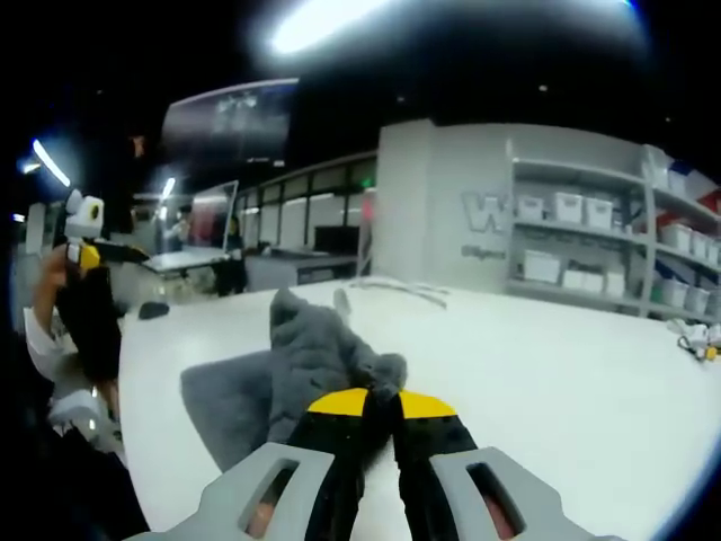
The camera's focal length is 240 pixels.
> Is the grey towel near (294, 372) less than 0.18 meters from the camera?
yes
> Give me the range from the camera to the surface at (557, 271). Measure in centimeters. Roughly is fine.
180 centimeters
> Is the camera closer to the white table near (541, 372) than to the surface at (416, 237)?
yes
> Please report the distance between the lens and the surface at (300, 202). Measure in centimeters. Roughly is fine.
454 centimeters
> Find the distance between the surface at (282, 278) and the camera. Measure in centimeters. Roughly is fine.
241 centimeters
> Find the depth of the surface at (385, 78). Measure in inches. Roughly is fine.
77 inches
